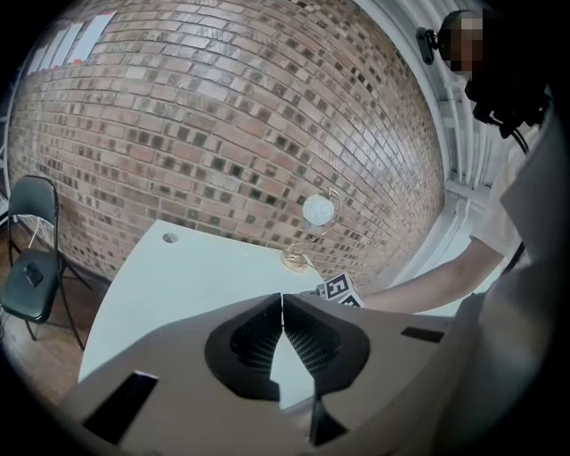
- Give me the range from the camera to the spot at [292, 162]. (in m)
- Around 0.551 metres
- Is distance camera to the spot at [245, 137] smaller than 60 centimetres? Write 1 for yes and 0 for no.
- 1
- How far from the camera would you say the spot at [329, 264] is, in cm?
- Around 102.6 centimetres
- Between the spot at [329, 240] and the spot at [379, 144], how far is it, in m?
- Around 0.693 metres
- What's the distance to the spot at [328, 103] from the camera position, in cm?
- Around 45.3 centimetres
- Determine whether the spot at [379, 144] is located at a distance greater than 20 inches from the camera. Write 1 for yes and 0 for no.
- 1
